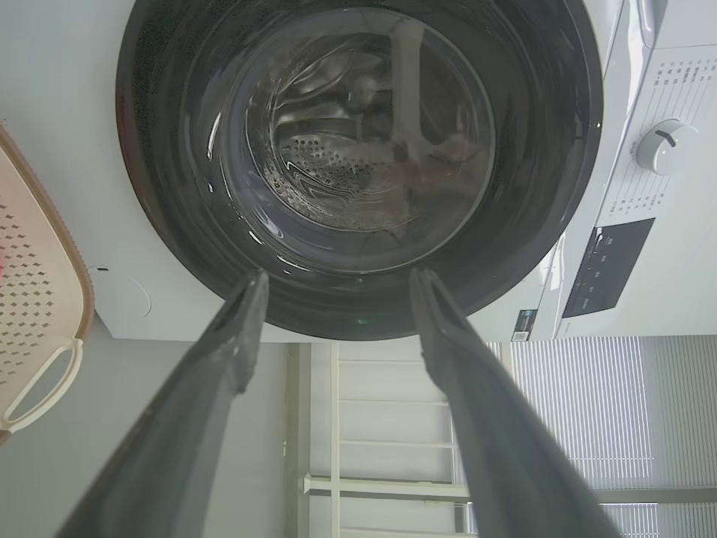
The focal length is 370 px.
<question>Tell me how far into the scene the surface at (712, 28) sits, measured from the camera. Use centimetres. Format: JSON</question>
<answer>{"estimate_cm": 33.0}</answer>
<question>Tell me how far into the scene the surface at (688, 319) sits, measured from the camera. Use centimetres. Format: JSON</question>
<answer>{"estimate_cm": 59.4}</answer>
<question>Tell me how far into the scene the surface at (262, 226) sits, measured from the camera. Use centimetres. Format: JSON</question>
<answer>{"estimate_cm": 48.6}</answer>
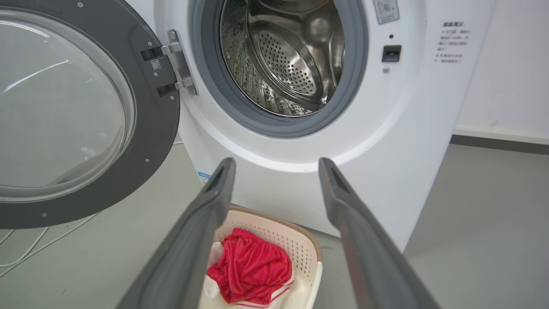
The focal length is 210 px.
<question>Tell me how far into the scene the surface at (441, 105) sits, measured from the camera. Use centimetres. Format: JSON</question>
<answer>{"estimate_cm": 28.6}</answer>
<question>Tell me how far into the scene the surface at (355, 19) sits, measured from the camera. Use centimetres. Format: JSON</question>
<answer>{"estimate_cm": 29.2}</answer>
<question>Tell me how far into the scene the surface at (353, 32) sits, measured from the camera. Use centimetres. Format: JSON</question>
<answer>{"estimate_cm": 29.9}</answer>
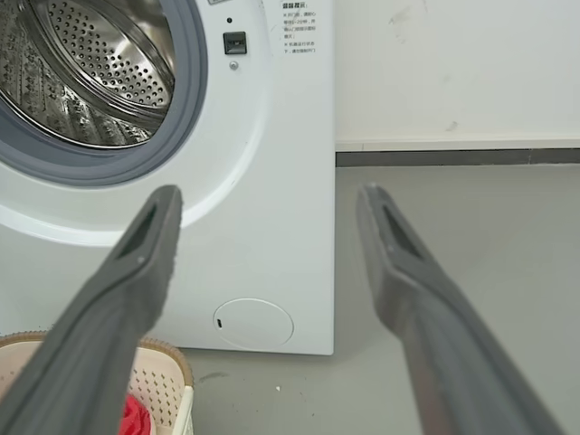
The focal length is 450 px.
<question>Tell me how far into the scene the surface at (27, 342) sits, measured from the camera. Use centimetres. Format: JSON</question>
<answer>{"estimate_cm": 57.3}</answer>
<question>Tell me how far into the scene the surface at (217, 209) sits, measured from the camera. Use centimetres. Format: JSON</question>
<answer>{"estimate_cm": 53.1}</answer>
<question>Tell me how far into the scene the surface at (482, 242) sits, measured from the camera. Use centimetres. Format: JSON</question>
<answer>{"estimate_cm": 91.1}</answer>
